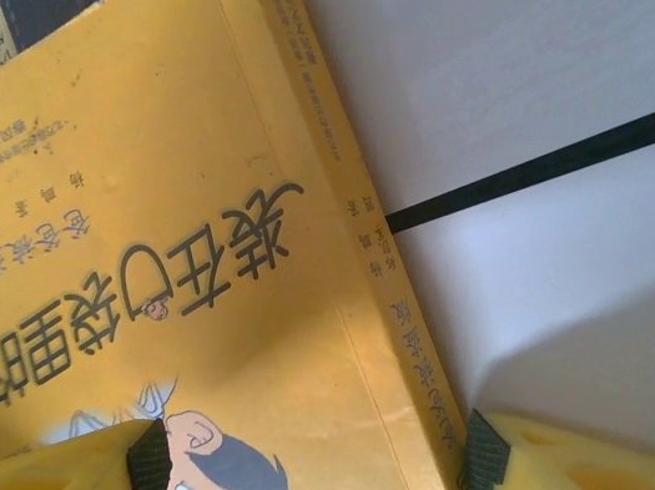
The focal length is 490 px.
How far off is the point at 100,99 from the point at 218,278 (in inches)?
1.94

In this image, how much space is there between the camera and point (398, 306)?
3.68 inches

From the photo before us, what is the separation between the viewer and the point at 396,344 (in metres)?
0.090

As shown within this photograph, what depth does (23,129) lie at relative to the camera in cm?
11.7

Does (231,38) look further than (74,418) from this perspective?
No

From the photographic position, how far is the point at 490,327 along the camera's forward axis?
92 mm

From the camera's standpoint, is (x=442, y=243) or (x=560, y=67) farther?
(x=442, y=243)

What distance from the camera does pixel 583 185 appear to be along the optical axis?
7.6 cm

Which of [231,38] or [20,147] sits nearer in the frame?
[231,38]

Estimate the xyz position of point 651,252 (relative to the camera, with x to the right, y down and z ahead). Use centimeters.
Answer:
(4.6, 0.1, 7.2)

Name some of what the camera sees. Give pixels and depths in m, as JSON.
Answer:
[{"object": "cartoon cover", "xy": [156, 206], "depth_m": 0.106}]

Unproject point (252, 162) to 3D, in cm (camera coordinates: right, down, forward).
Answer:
(-1.5, -1.6, 9.6)

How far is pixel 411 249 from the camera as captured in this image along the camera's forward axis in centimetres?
10.0

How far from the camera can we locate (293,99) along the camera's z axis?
0.091 m

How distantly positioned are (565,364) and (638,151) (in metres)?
0.036

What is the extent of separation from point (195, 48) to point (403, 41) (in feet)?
0.134

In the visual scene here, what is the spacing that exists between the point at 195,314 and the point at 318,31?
0.214 feet

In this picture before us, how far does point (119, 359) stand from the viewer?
0.114 m
